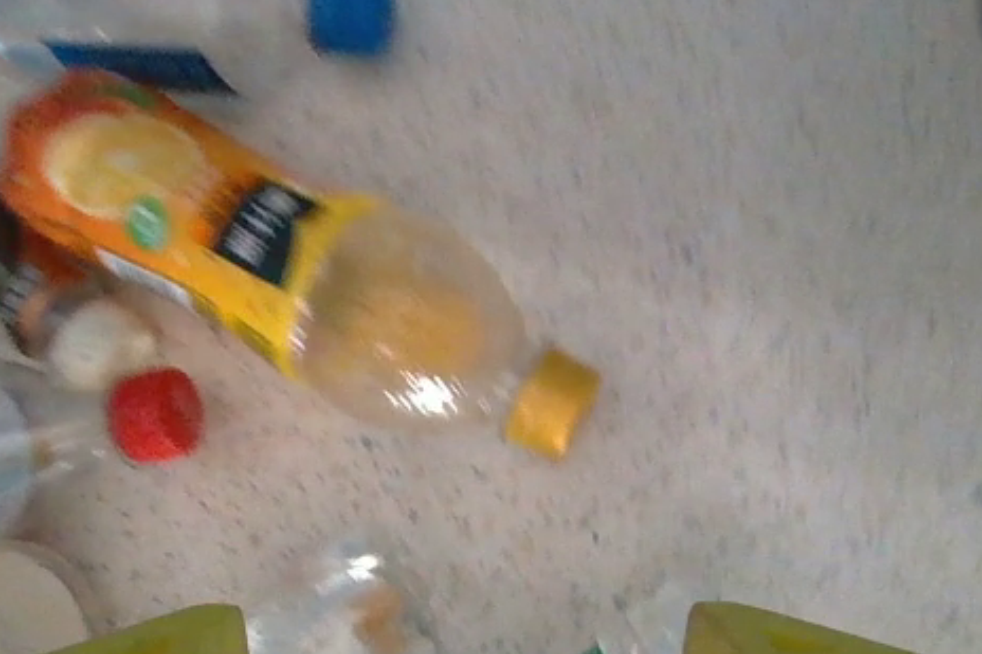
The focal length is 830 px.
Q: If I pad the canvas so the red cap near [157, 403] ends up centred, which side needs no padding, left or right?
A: Right.
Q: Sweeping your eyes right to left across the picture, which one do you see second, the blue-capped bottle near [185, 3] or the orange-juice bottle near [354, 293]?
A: The blue-capped bottle.
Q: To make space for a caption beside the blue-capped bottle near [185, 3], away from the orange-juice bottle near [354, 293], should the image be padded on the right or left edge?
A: Left.
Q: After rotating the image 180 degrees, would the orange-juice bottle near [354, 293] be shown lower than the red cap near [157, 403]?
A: Yes.
